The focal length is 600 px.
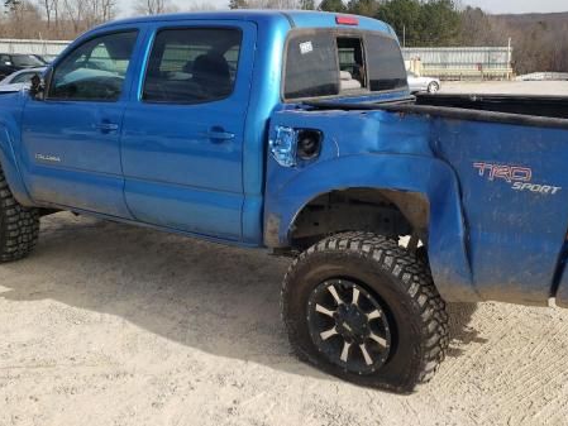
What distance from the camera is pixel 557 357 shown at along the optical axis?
11.3 feet

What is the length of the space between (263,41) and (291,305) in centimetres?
153

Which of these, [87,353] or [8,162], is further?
[8,162]

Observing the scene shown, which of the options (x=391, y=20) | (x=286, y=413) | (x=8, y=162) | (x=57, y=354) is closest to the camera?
(x=286, y=413)

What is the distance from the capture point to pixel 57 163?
4.56m

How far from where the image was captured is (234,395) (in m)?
3.19

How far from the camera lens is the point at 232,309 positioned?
427cm

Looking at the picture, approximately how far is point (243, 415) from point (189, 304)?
1.47 m

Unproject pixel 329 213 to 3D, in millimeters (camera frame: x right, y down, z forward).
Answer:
(278, -1, 3621)

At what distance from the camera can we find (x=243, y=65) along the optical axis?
349cm

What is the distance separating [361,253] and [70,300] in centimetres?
240

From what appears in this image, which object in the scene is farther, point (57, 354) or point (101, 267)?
point (101, 267)

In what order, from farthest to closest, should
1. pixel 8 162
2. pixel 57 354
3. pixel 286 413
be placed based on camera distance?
pixel 8 162, pixel 57 354, pixel 286 413

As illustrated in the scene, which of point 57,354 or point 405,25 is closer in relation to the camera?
point 57,354

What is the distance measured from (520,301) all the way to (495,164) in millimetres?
680

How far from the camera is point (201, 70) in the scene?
3.72 m

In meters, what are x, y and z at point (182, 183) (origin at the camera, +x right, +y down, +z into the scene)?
(-0.63, -0.18, 3.79)

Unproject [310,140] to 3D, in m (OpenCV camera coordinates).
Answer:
(0.14, -0.39, 3.22)

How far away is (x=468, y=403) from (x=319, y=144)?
5.06 ft

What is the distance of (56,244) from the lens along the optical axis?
573 centimetres

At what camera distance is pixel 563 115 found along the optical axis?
406 centimetres

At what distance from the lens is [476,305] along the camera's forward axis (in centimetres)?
416

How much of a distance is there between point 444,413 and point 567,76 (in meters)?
51.1
